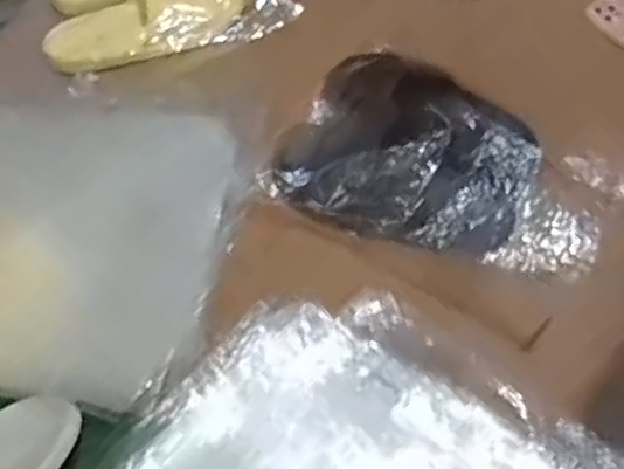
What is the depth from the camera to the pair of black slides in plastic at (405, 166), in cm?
81.0
